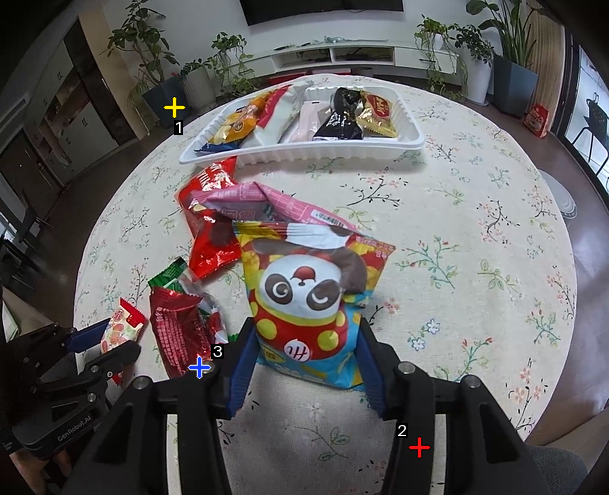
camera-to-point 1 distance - 156.2 cm
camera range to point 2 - 4.0 cm
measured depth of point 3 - 7.4 cm
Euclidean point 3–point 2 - 7.6 cm
